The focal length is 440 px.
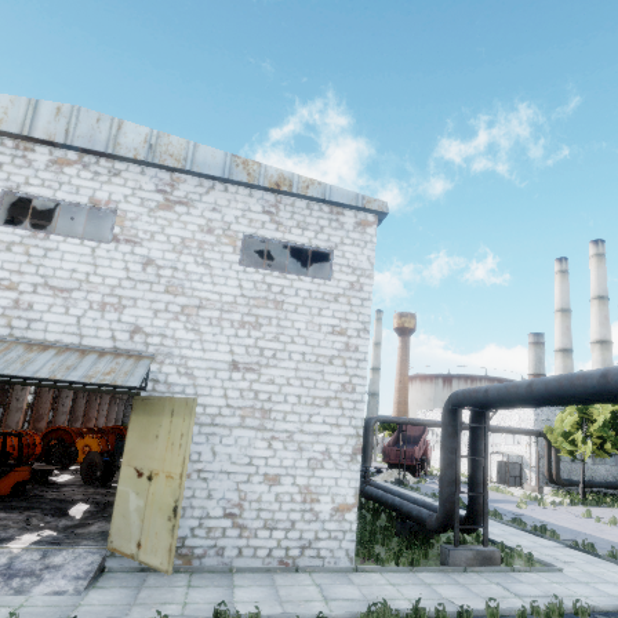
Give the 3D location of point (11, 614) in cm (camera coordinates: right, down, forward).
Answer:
(-488, 508, 745)

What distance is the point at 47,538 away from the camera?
12.0 metres

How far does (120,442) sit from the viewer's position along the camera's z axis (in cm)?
2825

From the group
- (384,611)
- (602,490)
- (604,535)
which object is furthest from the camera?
(602,490)

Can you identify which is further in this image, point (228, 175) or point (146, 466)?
point (228, 175)

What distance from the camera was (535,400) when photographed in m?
10.0

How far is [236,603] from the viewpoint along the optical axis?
910cm

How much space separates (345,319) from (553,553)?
38.2ft

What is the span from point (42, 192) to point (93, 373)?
565 cm

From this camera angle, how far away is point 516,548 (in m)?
15.3

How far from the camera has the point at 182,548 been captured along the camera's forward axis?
37.8 ft

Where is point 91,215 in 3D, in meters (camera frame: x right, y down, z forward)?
(-8.18, -3.47, 18.00)

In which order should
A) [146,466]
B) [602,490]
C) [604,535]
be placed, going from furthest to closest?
[602,490] > [604,535] > [146,466]

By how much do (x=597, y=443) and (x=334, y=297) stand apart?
29730 millimetres

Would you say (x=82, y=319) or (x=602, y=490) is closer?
(x=82, y=319)

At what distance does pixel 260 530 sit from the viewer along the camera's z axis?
470 inches

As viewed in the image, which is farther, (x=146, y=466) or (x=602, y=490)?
(x=602, y=490)

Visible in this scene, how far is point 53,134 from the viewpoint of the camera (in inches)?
528

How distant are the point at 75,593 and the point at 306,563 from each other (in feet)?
18.3

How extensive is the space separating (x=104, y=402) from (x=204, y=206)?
1853 inches

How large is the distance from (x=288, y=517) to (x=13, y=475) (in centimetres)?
1146

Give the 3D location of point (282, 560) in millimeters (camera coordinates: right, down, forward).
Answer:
(-713, 6964, 11825)

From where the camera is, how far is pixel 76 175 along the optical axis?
13544mm
